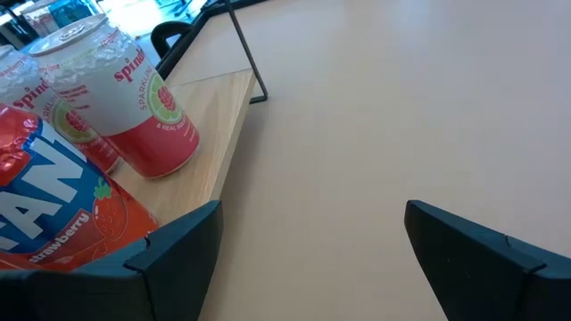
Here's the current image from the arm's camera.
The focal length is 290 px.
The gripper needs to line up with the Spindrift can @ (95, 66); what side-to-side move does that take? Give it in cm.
left by 13.5 centimeters
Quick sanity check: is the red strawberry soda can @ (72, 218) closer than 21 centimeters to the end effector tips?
yes
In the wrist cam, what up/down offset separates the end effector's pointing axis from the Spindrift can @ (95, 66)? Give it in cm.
up by 5.2 centimeters
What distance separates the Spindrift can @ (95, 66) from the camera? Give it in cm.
18.5 centimeters
